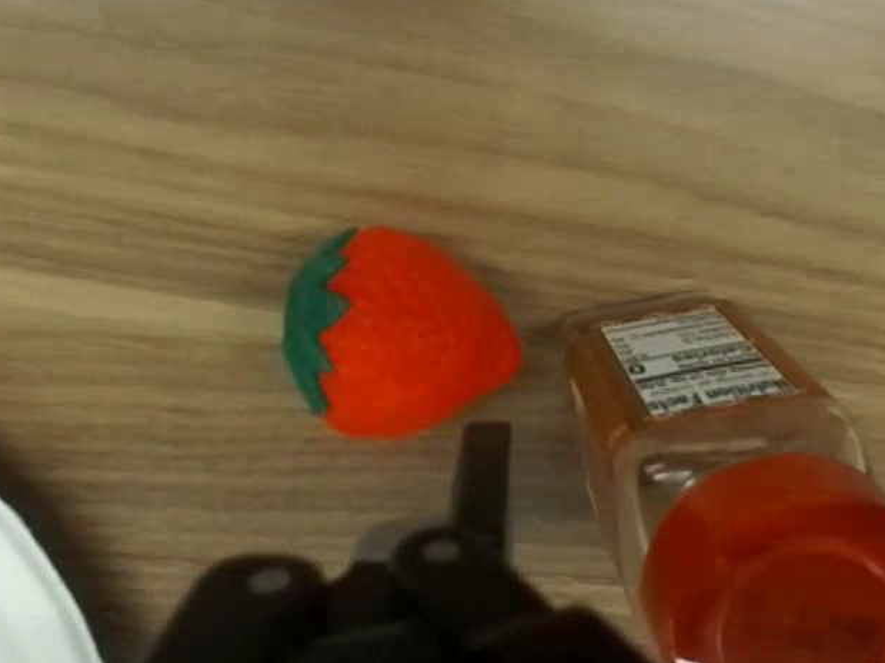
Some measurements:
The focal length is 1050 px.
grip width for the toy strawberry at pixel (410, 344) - 41 millimeters
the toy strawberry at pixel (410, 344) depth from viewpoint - 204 millimeters
